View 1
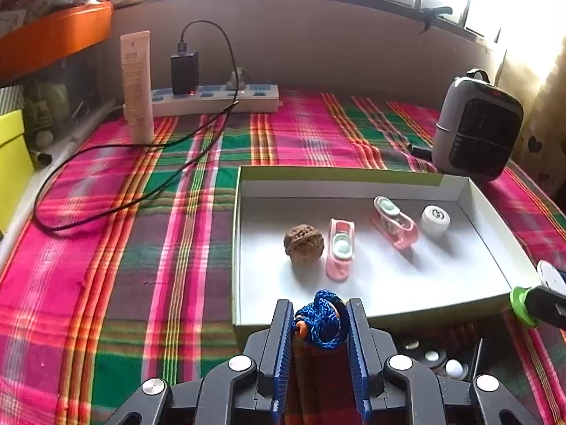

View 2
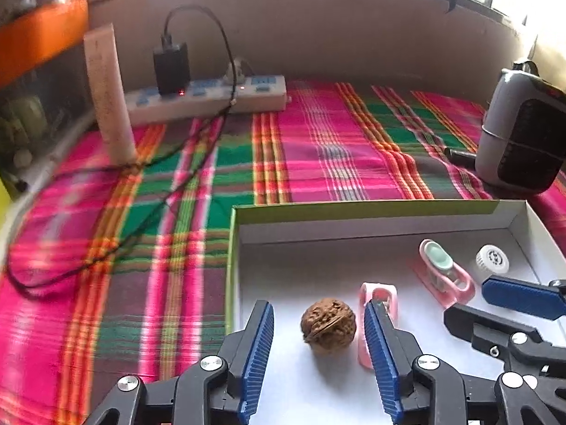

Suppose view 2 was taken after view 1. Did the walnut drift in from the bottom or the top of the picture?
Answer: the top
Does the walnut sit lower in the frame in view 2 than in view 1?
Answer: yes
